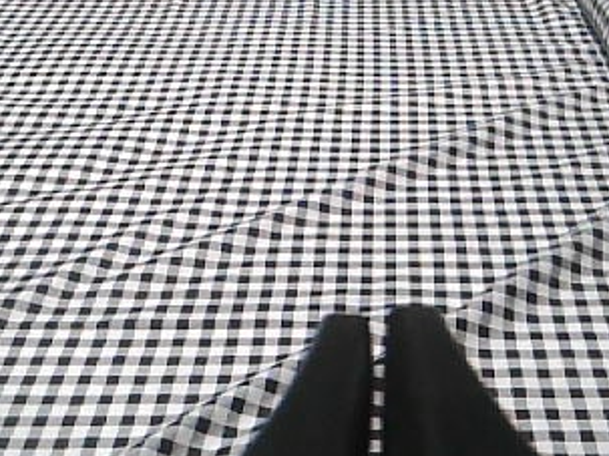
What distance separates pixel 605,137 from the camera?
101.1 centimetres
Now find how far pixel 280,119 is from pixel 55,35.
39.6 centimetres
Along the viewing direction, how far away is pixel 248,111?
111.0 centimetres
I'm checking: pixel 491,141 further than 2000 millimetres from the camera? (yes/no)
No
